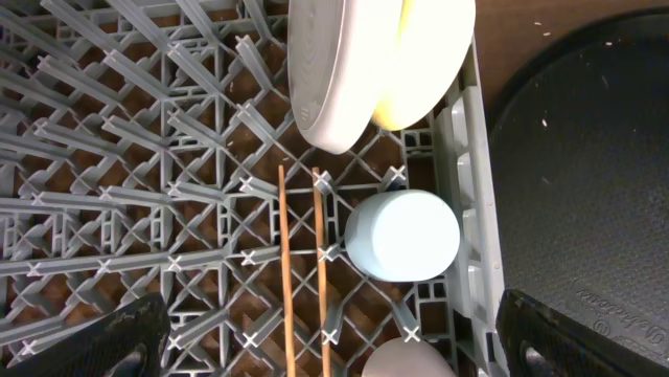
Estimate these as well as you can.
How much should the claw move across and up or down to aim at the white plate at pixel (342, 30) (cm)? 0.4cm right; 6.9cm up.
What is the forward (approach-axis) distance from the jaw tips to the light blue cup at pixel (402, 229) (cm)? Approximately 11.1cm.
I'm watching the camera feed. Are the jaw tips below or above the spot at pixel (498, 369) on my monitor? Above.
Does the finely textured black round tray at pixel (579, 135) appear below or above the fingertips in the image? Above.
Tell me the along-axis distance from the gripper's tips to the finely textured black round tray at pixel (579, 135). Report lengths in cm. Approximately 23.3cm.
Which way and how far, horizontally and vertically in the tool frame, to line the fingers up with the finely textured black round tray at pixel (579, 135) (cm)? 22.7cm right; 2.1cm down.
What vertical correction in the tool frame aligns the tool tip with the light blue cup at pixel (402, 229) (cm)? 4.5cm down.
